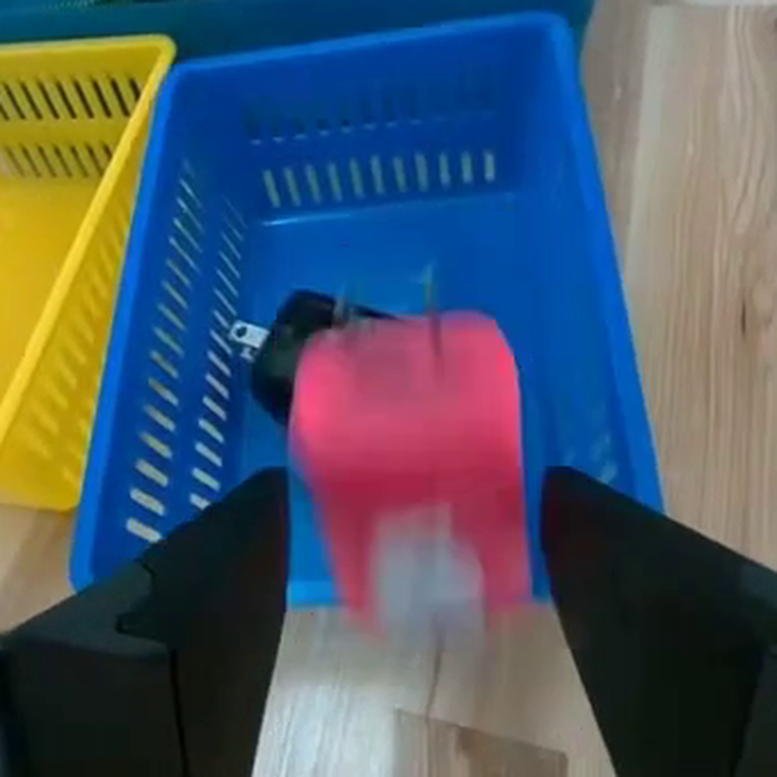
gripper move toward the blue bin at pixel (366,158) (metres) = left: 0.007, up: 0.039, forward: 0.149
